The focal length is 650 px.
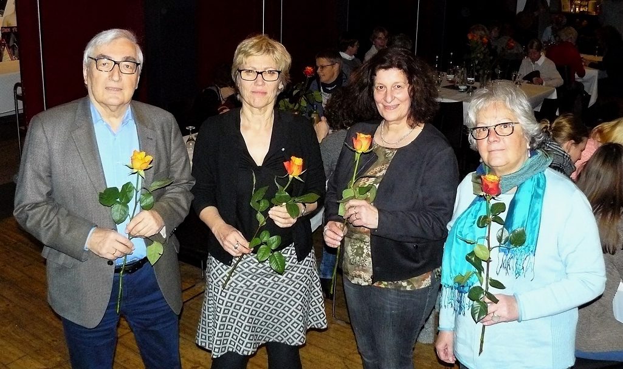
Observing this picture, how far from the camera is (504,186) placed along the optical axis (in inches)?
80.3

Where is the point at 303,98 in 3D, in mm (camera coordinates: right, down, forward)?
(-53, -581, 4387)

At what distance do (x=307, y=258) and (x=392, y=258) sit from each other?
0.36 metres

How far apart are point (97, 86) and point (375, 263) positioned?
44.3 inches

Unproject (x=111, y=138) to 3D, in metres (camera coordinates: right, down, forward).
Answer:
(-0.69, -0.16, 2.26)

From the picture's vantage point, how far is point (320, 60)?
5.36 metres

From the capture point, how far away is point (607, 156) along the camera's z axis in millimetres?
2516

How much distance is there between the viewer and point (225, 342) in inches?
96.3

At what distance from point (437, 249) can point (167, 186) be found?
1.01 meters

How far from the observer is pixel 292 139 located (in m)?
2.46

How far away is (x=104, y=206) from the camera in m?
2.19

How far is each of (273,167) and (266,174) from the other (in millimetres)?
36

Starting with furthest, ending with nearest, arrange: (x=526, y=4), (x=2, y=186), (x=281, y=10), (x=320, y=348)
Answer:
(x=526, y=4)
(x=281, y=10)
(x=2, y=186)
(x=320, y=348)

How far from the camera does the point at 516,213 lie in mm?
1967

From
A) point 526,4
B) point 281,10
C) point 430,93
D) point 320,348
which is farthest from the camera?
point 526,4

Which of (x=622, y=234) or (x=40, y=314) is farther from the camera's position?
(x=40, y=314)

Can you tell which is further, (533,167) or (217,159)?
(217,159)

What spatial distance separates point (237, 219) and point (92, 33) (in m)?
4.76

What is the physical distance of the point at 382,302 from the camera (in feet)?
7.68

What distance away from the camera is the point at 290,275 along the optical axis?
2449 mm

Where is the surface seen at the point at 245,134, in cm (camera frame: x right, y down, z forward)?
(-25, -19, 246)

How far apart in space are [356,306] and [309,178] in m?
0.51
